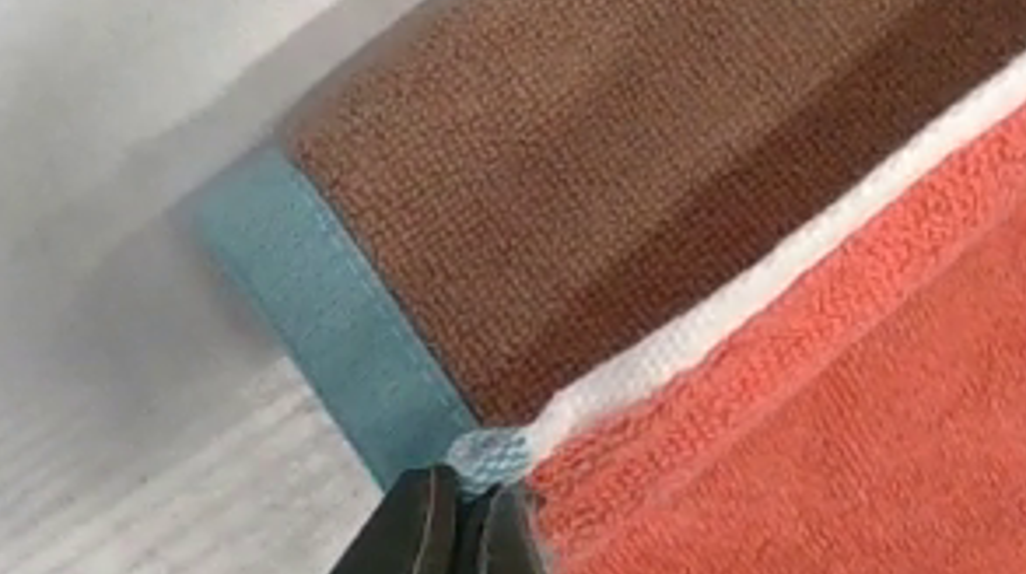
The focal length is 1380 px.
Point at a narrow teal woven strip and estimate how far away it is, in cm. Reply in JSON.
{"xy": [274, 236], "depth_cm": 18.4}
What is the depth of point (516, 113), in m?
0.19
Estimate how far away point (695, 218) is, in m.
0.19
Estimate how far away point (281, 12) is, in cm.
19.0
